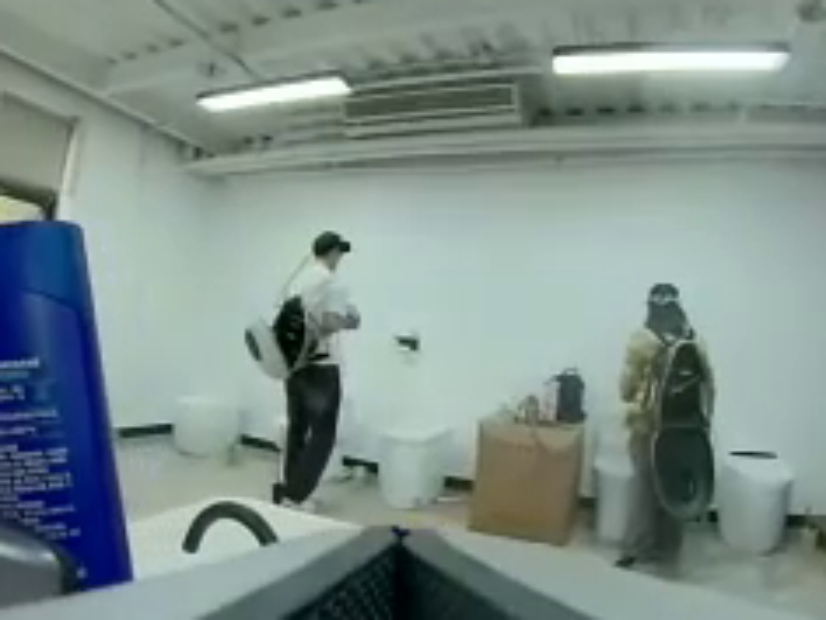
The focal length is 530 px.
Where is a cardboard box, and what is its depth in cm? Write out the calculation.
Position in the image: (530, 467)
Edges: (473, 477), (574, 487)
Span in the image = sqrt((574 - 473)^2 + (487 - 477)^2) = 101 px
Physical span: about 56.7 cm
Depth = focal length * physical span / span in the image = 530 * 56.7 / 101 = 297.5 cm
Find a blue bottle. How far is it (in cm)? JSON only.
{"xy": [15, 324], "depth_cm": 13.7}
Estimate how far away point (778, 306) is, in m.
3.080
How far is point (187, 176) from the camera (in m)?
4.752
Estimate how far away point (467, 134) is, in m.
3.607
